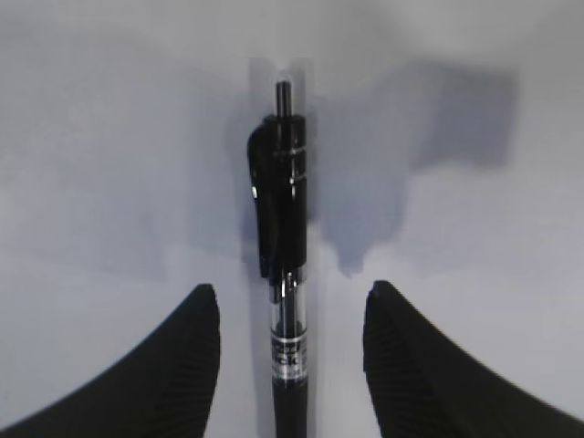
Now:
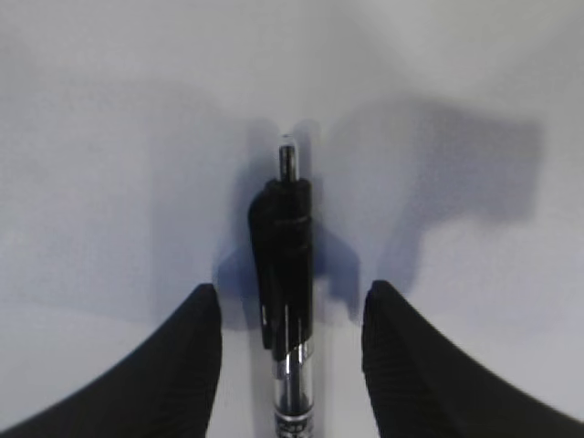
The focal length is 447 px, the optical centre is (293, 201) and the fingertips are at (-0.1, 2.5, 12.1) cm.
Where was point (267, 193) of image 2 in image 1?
[265, 127]
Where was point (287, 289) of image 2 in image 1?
[283, 217]
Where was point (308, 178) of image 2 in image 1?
[303, 113]
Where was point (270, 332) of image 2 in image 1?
[267, 262]
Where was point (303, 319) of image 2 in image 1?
[297, 246]
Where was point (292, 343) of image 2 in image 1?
[287, 269]
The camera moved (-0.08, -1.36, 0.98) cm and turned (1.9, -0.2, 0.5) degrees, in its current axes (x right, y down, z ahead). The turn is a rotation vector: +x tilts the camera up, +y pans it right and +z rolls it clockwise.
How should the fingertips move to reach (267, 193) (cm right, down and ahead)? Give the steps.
In image 1: (265, 127)
Lens distortion: small
With the camera's turn undone = (265, 127) rotated by (-1.9, 0.2, -0.5) degrees = (266, 142)
Disparity in y = 142 - 193 = -51 px
Pixels from centre = 142 - 201 = -59 px
Depth = (focal length * move down - pixels from centre * move ahead) / disparity = (447 * (-1.36) - (-59) * 0.98) / (-51) = (-607.92 - (-57.82)) / (-51) = -550.1 / (-51) = 10.8 cm
Right of the camera = (x - centre x) * depth / focal length = (267 - 293) * 10.8 / 447 = -0.6 cm
Down from the camera = (y - centre y) * depth / focal length = (193 - 201) * 10.8 / 447 = -0.2 cm
From the fingertips = (right, down, depth) - fingertips = (-0.6, -0.2, 10.8) - (-0.1, 2.5, 12.1) = (-0.5, -2.7, -1.3) cm
Between the fingers? no
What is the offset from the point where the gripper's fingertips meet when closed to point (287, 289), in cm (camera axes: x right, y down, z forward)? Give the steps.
In image 1: (283, 217)
Lens distortion: small
With the camera's turn undone = (283, 217) rotated by (-1.9, 0.2, -0.5) degrees = (285, 232)
Disparity in y = 232 - 289 = -57 px
Pixels from centre = 232 - 201 = 31 px
Depth = (focal length * move down - pixels from centre * move ahead) / disparity = (447 * (-1.36) - 31 * 0.98) / (-57) = (-607.92 - 30.38) / (-57) = -638.3 / (-57) = 11.2 cm
Right of the camera = (x - centre x) * depth / focal length = (287 - 293) * 11.2 / 447 = -0.2 cm
Down from the camera = (y - centre y) * depth / focal length = (289 - 201) * 11.2 / 447 = 2.2 cm
From the fingertips = (right, down, depth) - fingertips = (-0.2, 2.2, 11.2) - (-0.1, 2.5, 12.1) = (-0.1, -0.3, -0.9) cm
Between the fingers? yes
